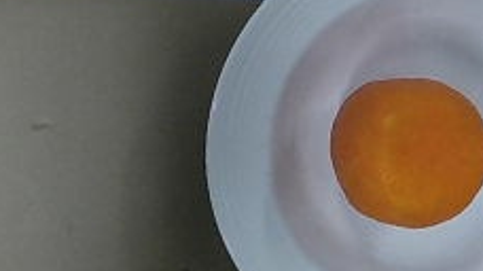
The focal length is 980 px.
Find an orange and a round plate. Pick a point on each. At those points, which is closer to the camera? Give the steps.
Orange: pixel (407, 138), depth ≈ 43.6 cm
Round plate: pixel (473, 7), depth ≈ 48.0 cm
Depths: 43.6 < 48.0
Closer to the camera: orange
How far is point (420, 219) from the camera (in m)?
0.444
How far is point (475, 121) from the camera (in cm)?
44.5
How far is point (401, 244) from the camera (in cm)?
50.9
